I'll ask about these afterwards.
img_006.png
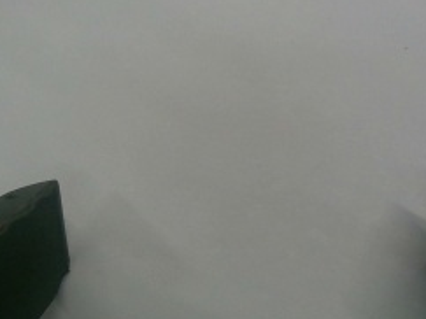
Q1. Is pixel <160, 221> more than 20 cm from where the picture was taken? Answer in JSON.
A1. {"estimate": false}

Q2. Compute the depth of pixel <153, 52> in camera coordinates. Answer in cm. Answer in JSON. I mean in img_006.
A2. {"estimate_cm": 12.9}

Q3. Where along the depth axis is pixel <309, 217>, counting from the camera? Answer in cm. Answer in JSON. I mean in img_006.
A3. {"estimate_cm": 10.1}

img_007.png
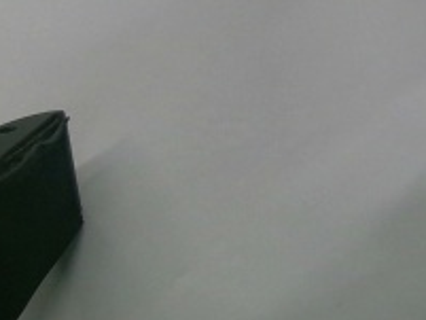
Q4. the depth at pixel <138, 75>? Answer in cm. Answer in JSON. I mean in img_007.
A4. {"estimate_cm": 11.5}

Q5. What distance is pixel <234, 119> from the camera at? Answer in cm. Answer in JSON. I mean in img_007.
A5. {"estimate_cm": 10.8}

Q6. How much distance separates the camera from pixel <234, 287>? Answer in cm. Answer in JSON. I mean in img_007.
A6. {"estimate_cm": 9.6}

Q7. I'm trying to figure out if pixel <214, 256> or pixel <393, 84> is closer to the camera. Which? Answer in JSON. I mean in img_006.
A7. {"estimate": "pixel <214, 256>"}

